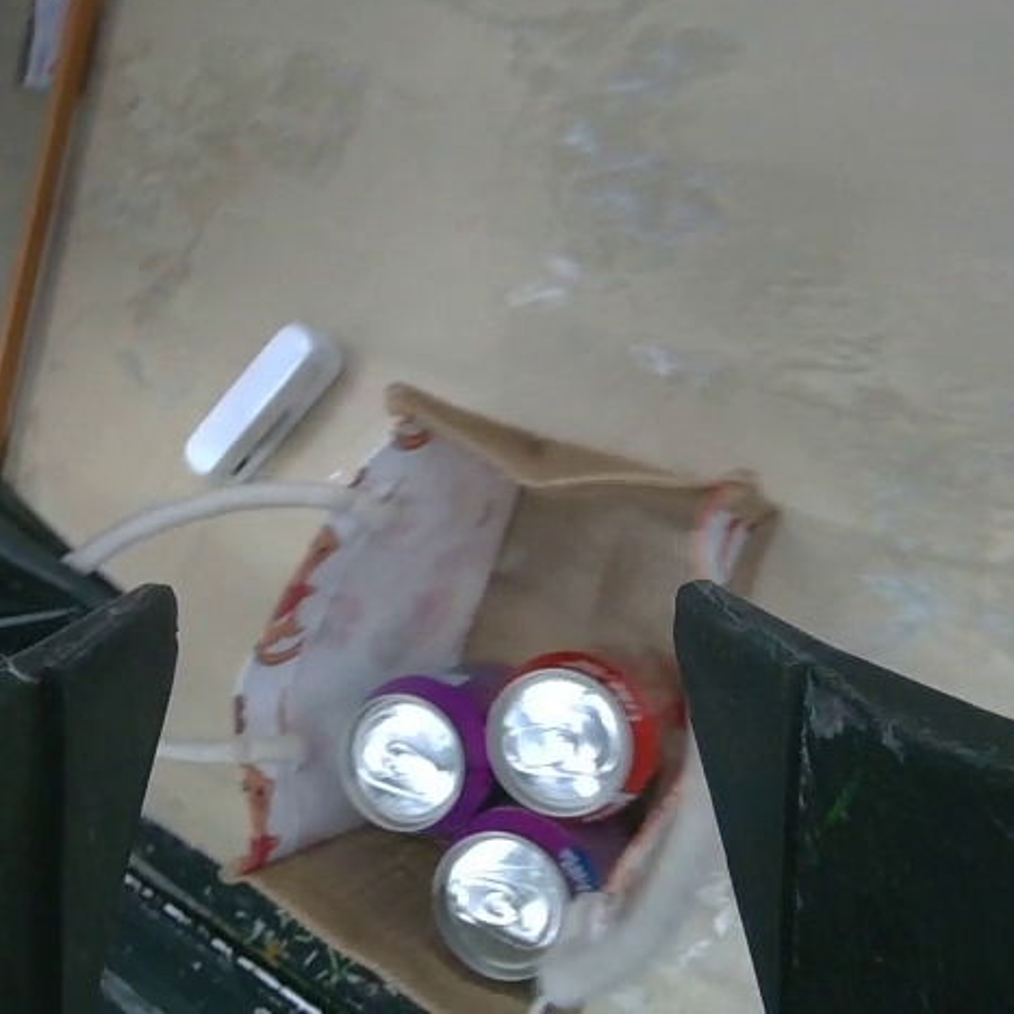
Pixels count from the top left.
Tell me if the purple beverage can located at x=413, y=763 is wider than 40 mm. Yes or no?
Yes

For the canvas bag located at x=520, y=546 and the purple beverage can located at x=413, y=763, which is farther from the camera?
Given the canvas bag located at x=520, y=546 and the purple beverage can located at x=413, y=763, the farther one from the lens is the canvas bag.

